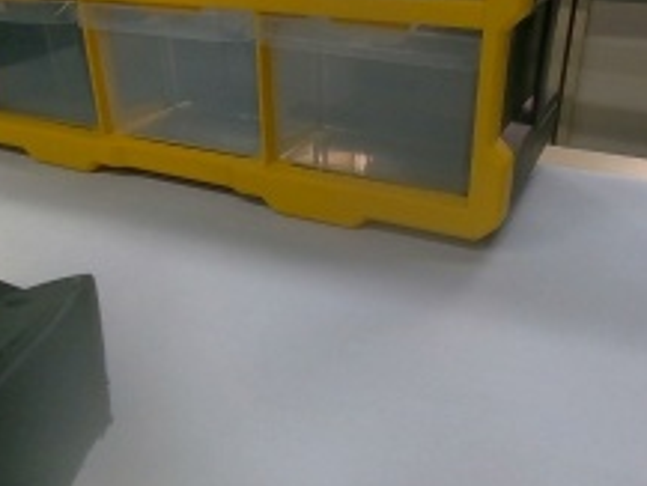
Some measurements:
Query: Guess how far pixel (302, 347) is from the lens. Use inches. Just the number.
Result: 10.2
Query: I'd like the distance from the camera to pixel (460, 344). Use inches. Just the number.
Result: 10.1
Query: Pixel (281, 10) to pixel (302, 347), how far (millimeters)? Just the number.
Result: 168
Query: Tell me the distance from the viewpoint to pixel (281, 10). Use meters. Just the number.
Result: 0.320
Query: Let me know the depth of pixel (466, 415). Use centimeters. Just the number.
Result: 22.1
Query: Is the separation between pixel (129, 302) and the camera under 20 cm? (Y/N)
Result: N
